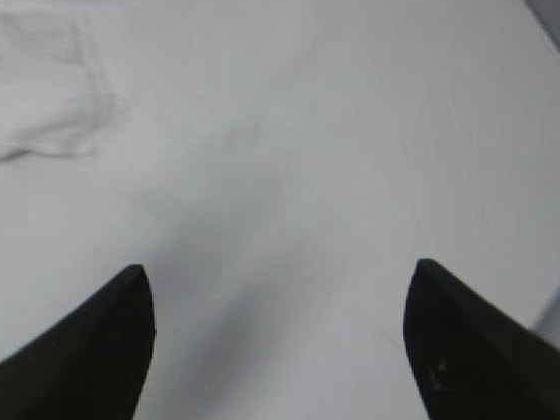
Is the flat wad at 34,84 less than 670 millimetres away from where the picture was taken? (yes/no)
Yes
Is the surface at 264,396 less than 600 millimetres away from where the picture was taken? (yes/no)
Yes
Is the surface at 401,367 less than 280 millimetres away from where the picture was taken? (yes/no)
No
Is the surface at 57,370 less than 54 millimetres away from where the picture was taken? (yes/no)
No
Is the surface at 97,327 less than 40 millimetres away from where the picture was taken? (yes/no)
No
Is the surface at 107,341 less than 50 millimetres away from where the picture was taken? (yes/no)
No
